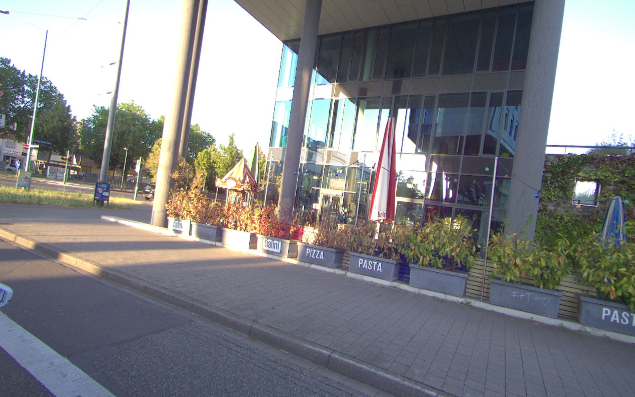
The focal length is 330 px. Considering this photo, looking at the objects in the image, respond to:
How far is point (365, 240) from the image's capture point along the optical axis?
22.9 feet

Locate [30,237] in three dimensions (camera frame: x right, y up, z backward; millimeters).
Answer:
(-6203, -627, -7017)

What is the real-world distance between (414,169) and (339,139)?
429 centimetres

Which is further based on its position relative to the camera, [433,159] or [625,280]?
[433,159]

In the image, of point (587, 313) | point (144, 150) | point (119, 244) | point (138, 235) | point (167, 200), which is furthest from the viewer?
point (144, 150)

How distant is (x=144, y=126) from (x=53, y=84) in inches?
669

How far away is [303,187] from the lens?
1799cm

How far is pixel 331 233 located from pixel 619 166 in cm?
1605

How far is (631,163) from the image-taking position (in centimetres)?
1505

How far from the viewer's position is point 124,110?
58592mm

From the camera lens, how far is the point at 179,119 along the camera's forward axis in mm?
11562

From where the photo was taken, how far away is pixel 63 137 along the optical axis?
163ft

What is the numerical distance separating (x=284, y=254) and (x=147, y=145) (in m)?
67.3

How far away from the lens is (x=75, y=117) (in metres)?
51.3

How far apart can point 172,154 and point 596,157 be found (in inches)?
749

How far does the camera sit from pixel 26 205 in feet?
45.7

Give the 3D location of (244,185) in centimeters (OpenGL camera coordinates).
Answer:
(-258, 74, -1136)

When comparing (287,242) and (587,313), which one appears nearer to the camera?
(587,313)

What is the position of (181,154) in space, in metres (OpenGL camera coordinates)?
(-5.71, 2.13, -13.58)

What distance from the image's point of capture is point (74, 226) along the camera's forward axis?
30.9ft

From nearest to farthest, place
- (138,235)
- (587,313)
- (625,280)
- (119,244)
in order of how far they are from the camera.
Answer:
1. (625,280)
2. (587,313)
3. (119,244)
4. (138,235)

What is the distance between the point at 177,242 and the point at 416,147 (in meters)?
11.0

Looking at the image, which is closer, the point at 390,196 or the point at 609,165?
the point at 390,196
